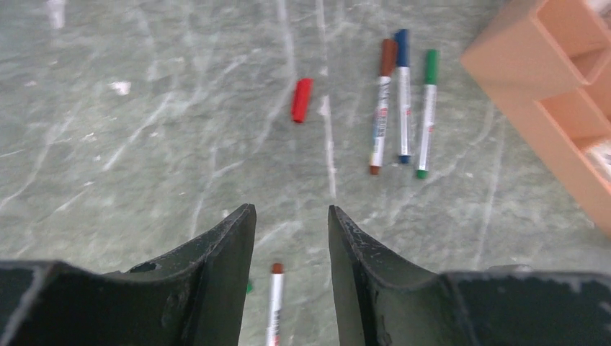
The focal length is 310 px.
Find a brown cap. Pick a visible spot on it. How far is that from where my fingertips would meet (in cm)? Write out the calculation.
Where the fingertips would meet: pixel (291, 211), depth ≈ 14.9 cm
Brown cap: pixel (389, 43), depth ≈ 31.8 cm
Forward = object depth - fingertip depth = 31.8 - 14.9 = 16.9 cm
Right of the fingertips ≈ 9.3 cm
Down from the fingertips ≈ -15.2 cm
Distance = √(forward² + right² + down²) = √(16.9² + 9.3² + (-15.2)²) = 24.6 cm
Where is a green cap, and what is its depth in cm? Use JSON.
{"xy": [434, 53], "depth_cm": 33.1}
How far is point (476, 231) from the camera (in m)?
0.338
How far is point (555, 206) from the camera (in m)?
0.371
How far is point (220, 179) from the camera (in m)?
0.272
